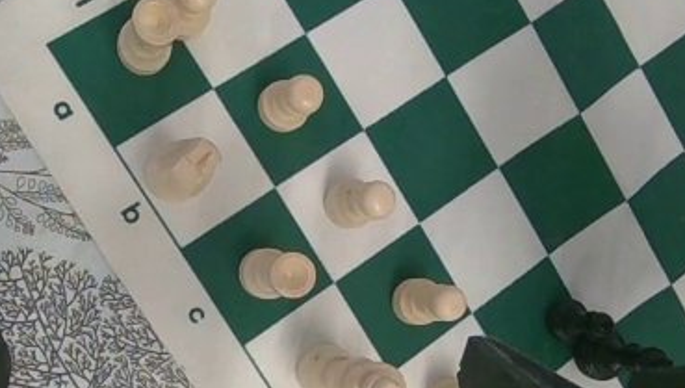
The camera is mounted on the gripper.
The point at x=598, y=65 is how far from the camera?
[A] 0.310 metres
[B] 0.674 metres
A

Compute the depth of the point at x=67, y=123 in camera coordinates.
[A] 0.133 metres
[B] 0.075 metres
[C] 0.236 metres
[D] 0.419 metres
C

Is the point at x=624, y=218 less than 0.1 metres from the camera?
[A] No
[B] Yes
A

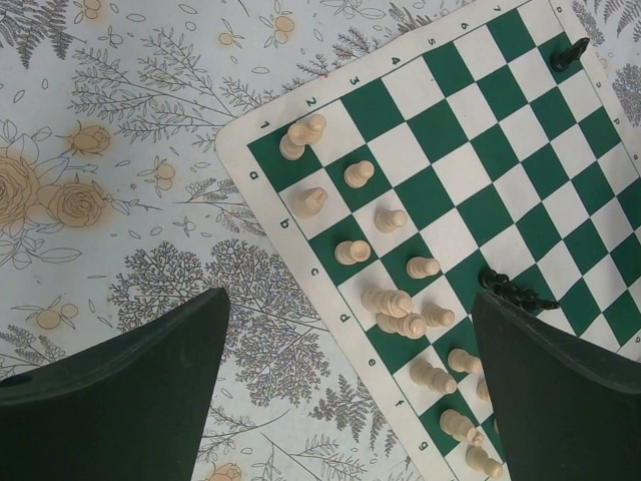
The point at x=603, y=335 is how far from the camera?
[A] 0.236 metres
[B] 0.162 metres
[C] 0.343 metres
C

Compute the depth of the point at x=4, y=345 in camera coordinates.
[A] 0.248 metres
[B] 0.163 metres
A

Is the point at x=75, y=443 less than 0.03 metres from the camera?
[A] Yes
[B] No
B

